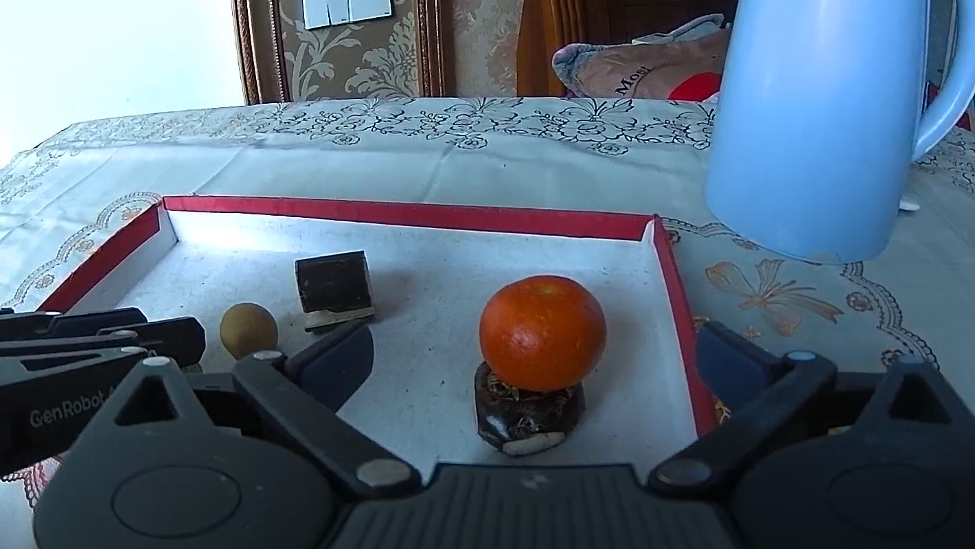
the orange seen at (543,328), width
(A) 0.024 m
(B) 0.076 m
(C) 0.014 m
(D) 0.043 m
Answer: (D) 0.043 m
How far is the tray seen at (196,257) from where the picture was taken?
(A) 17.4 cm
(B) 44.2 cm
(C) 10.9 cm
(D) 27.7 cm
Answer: (D) 27.7 cm
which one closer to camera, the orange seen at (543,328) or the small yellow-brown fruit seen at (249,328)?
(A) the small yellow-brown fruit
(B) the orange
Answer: (B) the orange
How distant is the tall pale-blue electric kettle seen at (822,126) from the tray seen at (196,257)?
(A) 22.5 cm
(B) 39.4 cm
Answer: (B) 39.4 cm
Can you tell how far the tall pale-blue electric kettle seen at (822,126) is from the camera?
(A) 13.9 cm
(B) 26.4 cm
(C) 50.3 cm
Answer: (B) 26.4 cm
